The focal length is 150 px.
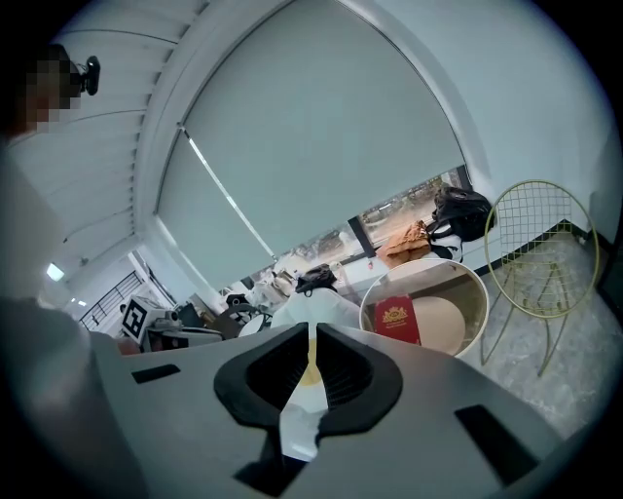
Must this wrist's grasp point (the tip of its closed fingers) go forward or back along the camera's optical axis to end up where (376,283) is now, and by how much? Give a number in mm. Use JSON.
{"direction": "forward", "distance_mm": 741}

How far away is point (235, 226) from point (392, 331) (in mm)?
1562

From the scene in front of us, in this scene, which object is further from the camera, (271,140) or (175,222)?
(175,222)

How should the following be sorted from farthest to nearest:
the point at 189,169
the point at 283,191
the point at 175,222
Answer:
the point at 175,222 → the point at 189,169 → the point at 283,191

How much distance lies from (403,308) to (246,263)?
1.607 metres

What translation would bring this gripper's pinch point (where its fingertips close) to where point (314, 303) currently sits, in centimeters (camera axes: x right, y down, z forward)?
(3.1, 31.4, 90.9)

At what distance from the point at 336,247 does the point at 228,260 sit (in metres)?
1.380

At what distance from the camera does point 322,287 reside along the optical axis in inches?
40.17

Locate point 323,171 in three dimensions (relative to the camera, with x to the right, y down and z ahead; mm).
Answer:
(83, -558, 933)

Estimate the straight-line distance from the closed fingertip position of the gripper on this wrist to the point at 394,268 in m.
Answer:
0.904

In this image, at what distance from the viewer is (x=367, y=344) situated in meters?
0.072

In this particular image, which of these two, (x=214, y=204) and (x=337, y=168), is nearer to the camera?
(x=337, y=168)

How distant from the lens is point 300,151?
907 mm

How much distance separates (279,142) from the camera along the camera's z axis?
908mm

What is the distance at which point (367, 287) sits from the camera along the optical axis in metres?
1.069

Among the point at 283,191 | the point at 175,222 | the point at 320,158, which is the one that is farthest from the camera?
the point at 175,222

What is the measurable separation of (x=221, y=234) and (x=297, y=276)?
1.017m

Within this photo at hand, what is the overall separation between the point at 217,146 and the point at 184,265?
216.4cm

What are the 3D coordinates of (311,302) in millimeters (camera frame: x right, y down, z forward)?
(3, 365, 1031)

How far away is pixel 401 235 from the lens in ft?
3.164

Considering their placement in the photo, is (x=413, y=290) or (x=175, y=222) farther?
(x=175, y=222)

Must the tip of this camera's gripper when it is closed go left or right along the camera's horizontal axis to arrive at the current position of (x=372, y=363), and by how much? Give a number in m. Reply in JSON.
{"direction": "right", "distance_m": 0.036}

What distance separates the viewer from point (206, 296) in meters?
2.285

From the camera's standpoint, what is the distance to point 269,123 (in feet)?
2.783

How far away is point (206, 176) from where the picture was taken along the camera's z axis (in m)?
1.217

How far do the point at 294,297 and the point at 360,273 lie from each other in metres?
0.560

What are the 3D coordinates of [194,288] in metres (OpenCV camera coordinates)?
(-2.157, 0.676, 2.246)
